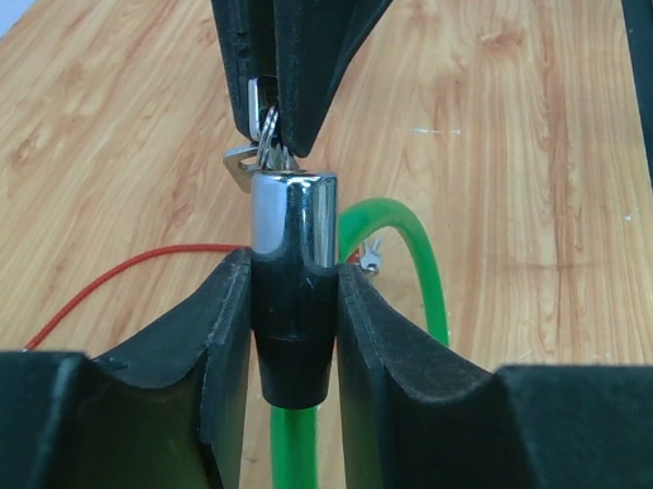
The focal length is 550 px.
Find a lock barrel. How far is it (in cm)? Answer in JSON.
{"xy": [295, 234], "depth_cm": 12.5}
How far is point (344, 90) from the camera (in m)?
0.525
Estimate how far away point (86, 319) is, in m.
0.408
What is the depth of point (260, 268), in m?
0.129
